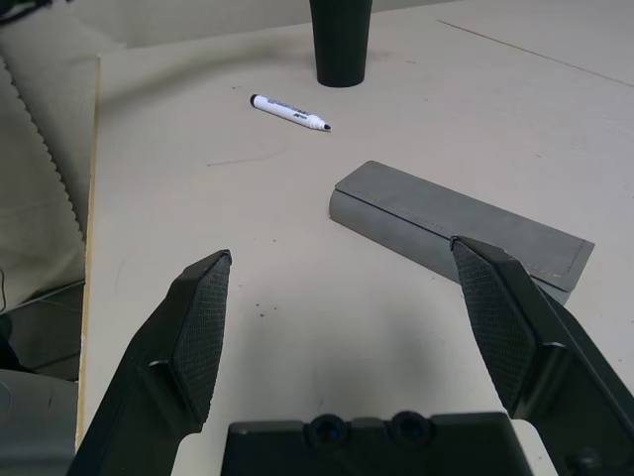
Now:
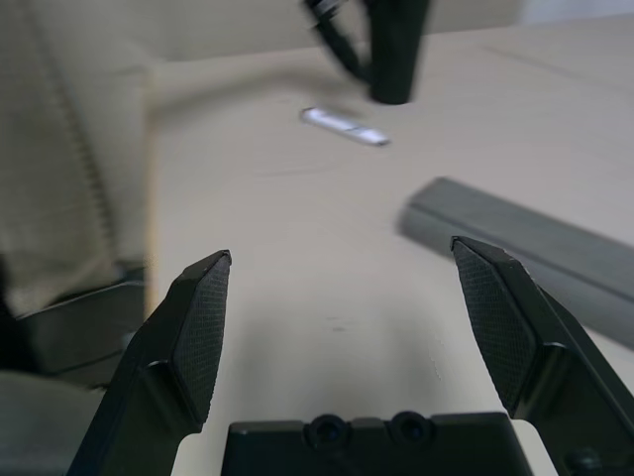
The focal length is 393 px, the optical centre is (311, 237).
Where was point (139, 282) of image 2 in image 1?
hidden
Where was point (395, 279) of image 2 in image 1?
[323, 263]
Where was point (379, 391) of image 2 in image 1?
[296, 373]
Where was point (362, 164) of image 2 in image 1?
[304, 149]
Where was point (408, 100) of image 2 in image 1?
[355, 82]
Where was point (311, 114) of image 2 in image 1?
[259, 100]
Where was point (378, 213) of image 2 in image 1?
[314, 199]
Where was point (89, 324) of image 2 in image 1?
[68, 318]
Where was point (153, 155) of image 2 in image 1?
[96, 149]
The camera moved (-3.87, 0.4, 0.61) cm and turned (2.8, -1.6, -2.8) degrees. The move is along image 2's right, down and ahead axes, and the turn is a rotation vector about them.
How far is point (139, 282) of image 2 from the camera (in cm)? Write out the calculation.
In image 1: hidden, so can't triangulate
Depth by eye ≈ 115.8 cm
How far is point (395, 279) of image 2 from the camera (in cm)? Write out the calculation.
In image 1: (323, 263)
Lens distortion: small
Corrected for the turn = (323, 263) rotated by (-2.8, 1.6, 2.8) degrees = (332, 283)
Disparity in x = 332 − 395 = -63 px
Pixels from centre = 332 − 311 = 21 px
Depth = (focal length × move right − pixels from centre × move ahead) ÷ disparity = (393 × (-3.87) − 21 × 0.61) ÷ (-63) = (-1520.91 − 12.81) ÷ (-63) = -1533.72 ÷ (-63) = 24.3 cm
